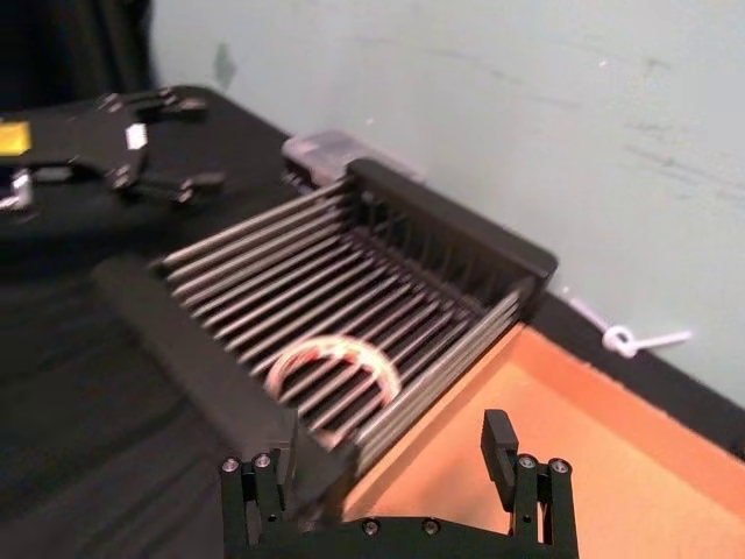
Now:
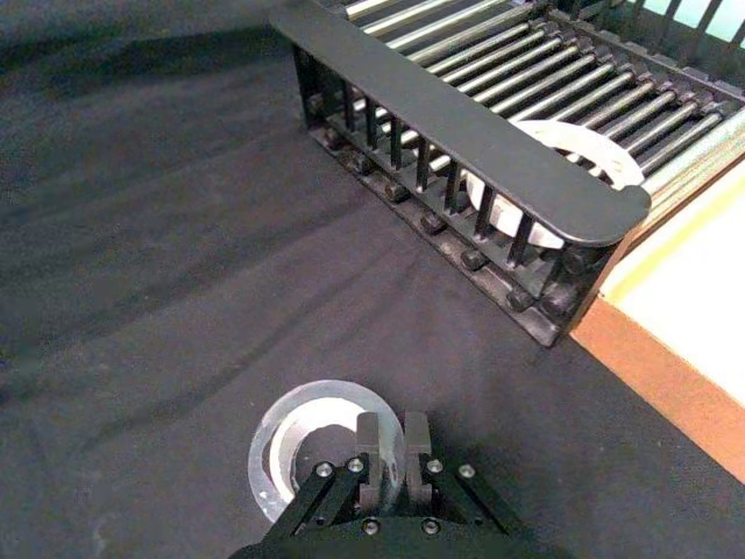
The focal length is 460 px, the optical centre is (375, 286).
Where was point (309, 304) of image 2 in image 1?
[106, 534]
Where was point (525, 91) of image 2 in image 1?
[324, 304]
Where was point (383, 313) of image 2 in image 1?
[176, 537]
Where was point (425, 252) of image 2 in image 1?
hidden
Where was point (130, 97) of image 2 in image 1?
out of view
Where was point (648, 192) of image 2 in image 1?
[354, 448]
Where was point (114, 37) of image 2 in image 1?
out of view
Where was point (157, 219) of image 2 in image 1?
out of view
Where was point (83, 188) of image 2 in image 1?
out of view
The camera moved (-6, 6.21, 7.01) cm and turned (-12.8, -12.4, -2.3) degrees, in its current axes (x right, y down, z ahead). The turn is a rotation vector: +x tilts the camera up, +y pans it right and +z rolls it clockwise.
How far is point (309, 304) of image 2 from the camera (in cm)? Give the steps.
Match in image 1: (106, 534)
Lens distortion: small
Corrected for the turn = (106, 534) rotated by (12.8, 12.4, 2.3) degrees = (236, 391)
Shift in y = 391 − 304 = 87 px
Pixels from centre = 391 − 286 = 105 px
Depth = (focal length × move down − pixels from centre × move ahead) / shift = (460 × 6.21 − 105 × 7.01) / 87 = (2856.6 − 736.05) / 87 = 2120.55 / 87 = 24.4 cm
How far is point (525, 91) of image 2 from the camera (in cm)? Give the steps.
Match in image 1: (324, 304)
Lens distortion: small
Corrected for the turn = (324, 304) rotated by (12.8, 12.4, 2.3) degrees = (426, 200)
Shift in y = 200 − 91 = 109 px
Pixels from centre = 200 − 286 = -86 px
Depth = (focal length × move down − pixels from centre × move ahead) / shift = (460 × 6.21 − (-86) × 7.01) / 109 = (2856.6 − (-602.86)) / 109 = 3459.46 / 109 = 31.7 cm
